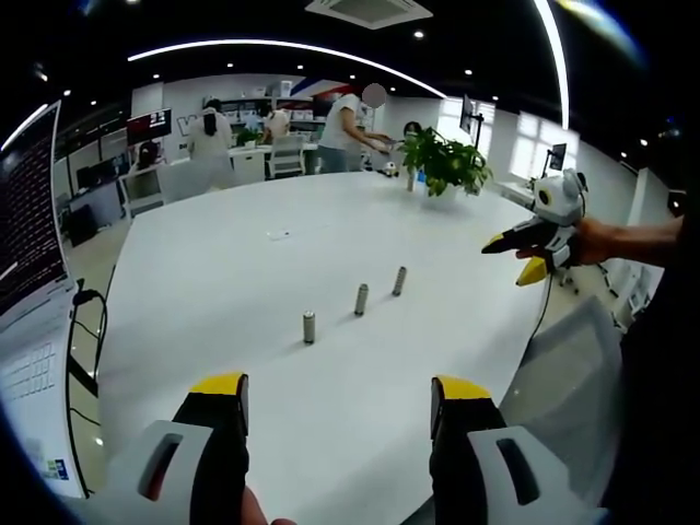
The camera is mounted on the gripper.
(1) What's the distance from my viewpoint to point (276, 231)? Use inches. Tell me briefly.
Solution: Looking through the camera, point (276, 231) is about 23.1 inches away.
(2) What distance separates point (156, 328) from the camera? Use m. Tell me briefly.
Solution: From where the picture was taken, point (156, 328) is about 0.283 metres away.
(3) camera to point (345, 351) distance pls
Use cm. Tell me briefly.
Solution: The depth of point (345, 351) is 30.5 centimetres.
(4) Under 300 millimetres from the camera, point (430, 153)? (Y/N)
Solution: N
